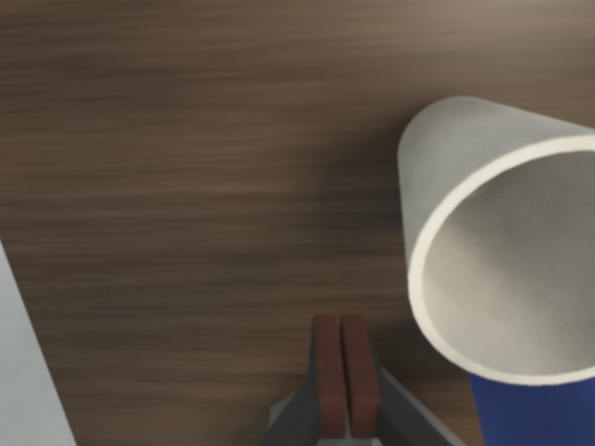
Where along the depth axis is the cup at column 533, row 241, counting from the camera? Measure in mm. 154 millimeters or so.
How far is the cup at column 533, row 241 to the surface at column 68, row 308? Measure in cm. My estimate is 22.0 centimeters.
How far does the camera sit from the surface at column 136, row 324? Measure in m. Roughly 0.238 meters.
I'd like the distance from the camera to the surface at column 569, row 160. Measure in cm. I'd say 13.9 centimeters.
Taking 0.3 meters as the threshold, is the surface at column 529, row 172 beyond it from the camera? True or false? false
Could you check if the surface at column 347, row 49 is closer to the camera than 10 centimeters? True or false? false
